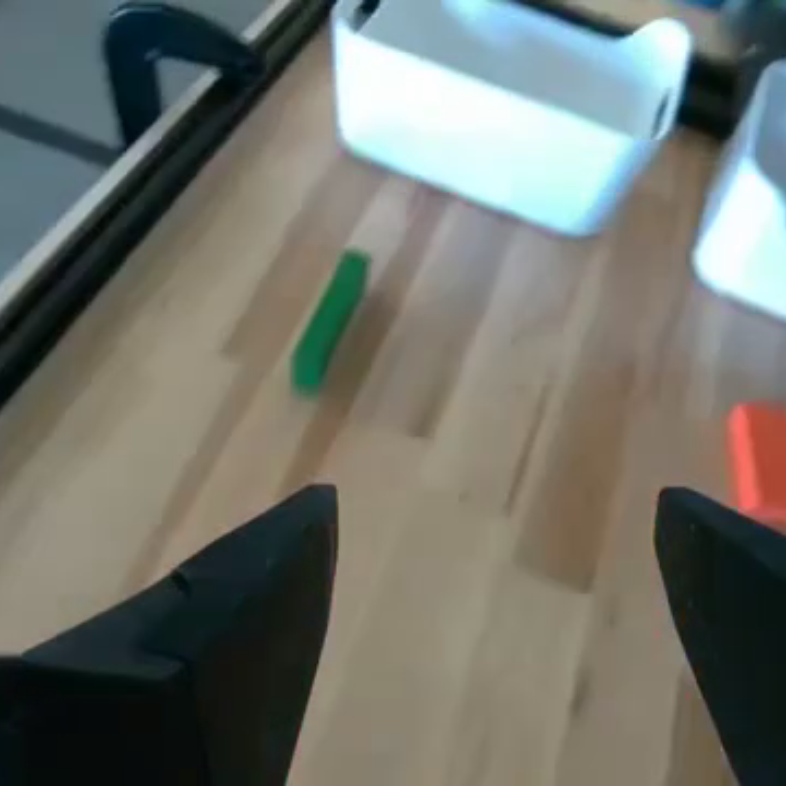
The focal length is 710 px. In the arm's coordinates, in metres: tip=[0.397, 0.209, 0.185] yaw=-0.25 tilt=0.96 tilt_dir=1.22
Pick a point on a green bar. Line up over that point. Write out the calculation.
Green bar: pixel (341, 298)
Going straight down, the gripper lands at: (397, 742)
Gap right in the image ≈ -0.039 m
Gap up in the image ≈ 0.197 m
Image right, in the arm's axes = (cos(yaw), sin(yaw)) = (cos(-0.25), sin(-0.25)) = (0.969, -0.247)
Image up, in the arm's axes = (-sin(yaw), cos(yaw)) = (0.247, 0.969)
Move = gap right × image right + gap up × image up = -0.039 × (0.969, -0.247) + 0.197 × (0.247, 0.969) = (0.011, 0.201) m
Target = tip + move = (0.397, 0.209) + (0.011, 0.201) = (0.408, 0.410) m
Distance to move = √(0.011² + 0.201²) = 0.201 m
Lined up to begin with (within 0.02 m)? 0.201 ≥ 0.02, so no
